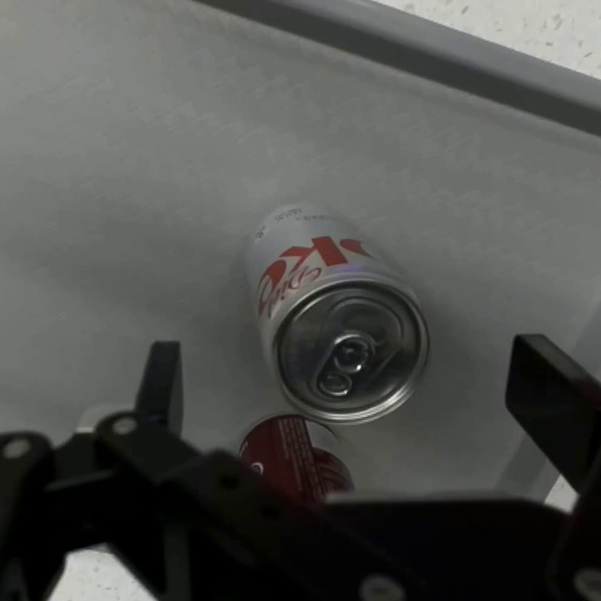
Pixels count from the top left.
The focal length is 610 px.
Question: Relative to the photo, should the gray tray located at 60,148 be pushed down or up so it arrives at the red can located at 290,445?
Answer: down

Question: Pretend the robot grabs the gray tray located at 60,148 and brings it to the red can located at 290,445. Does the gripper carry it left or right in the frame?
Answer: right

Question: Is the gray can located at 338,315 narrow enough for a parallel gripper with a 0.03 meters stroke? Yes or no?
Answer: no

